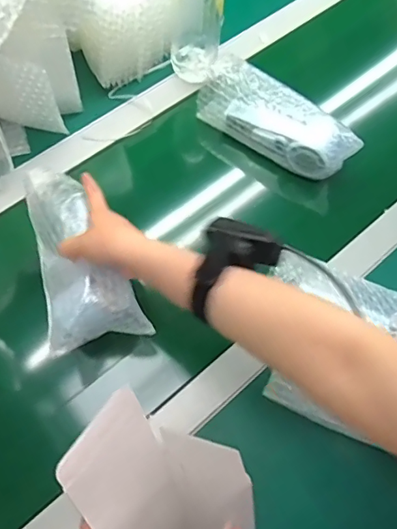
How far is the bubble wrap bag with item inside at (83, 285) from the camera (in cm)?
49.5
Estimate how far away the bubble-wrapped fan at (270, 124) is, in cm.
62.7
